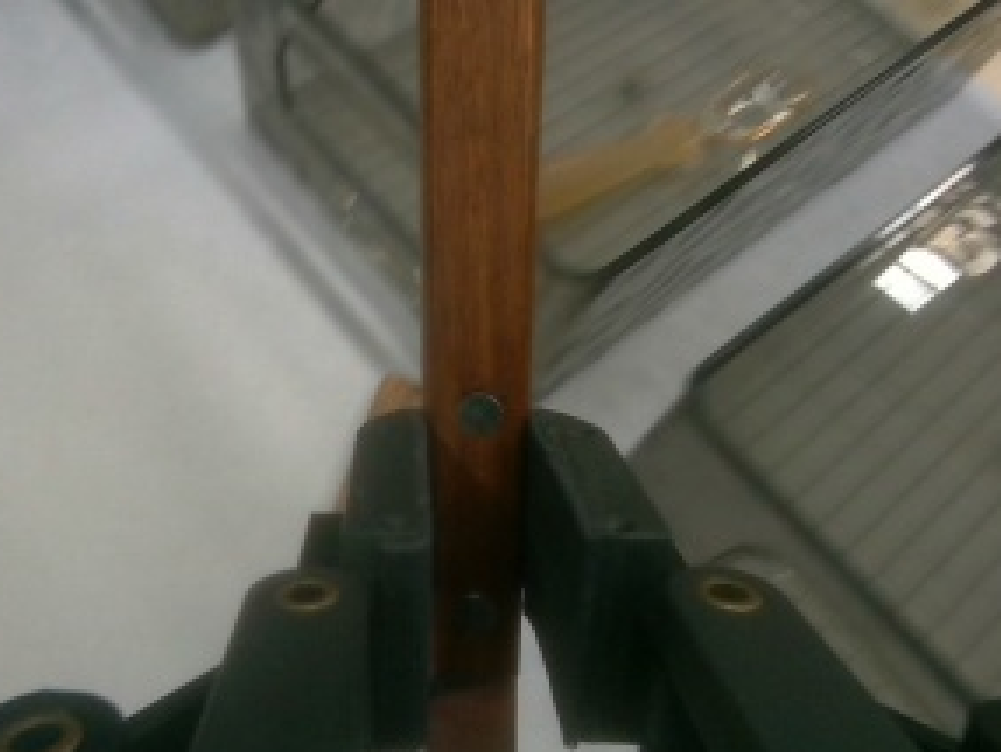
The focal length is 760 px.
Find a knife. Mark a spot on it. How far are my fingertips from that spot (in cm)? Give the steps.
Where the fingertips would meet: pixel (468, 464), depth ≈ 11.2 cm
Knife: pixel (477, 211), depth ≈ 8.3 cm
Forward = object depth − fingertip depth = 8.3 − 11.2 = -2.9 cm
Right of the fingertips ≈ -0.1 cm
Down from the fingertips ≈ -2.9 cm
Straight-line distance = √(forward² + right² + down²) = √((-2.9)² + (-0.1)² + (-2.9)²) = 4.1 cm
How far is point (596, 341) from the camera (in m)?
0.223
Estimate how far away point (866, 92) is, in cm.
20.0
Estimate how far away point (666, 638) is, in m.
0.066
